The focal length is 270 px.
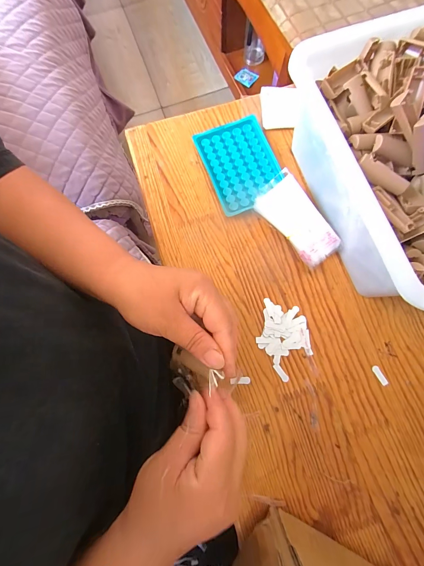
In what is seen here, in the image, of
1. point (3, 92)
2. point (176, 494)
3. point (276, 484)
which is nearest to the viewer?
point (176, 494)

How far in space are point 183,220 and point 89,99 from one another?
0.503 m

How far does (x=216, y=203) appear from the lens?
1.159ft

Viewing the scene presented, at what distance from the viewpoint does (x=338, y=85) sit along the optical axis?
0.918 feet

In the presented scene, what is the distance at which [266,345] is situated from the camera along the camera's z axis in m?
0.311

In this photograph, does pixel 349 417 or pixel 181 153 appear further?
pixel 181 153

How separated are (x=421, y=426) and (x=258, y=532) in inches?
8.10

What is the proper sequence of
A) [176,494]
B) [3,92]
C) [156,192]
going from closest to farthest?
[176,494] < [156,192] < [3,92]

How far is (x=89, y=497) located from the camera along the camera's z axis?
0.811 ft

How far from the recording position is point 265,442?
0.292 meters

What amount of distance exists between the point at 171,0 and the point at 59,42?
871mm

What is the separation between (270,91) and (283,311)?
0.319 meters

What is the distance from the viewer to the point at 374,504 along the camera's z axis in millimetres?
275

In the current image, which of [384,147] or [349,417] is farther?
[349,417]

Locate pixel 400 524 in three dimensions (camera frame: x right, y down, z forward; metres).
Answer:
(0.191, 0.245, 0.269)

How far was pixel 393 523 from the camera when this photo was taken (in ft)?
0.882

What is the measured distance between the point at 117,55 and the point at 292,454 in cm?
152.1

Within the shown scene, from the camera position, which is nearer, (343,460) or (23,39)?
(343,460)

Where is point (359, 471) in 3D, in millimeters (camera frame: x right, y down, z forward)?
(158, 200, 282)

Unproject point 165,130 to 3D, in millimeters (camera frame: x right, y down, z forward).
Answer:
(-67, -220, 383)

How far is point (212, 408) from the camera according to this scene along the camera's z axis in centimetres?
20.1

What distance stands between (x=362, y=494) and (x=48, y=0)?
1114 mm

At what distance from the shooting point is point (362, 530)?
0.269 metres
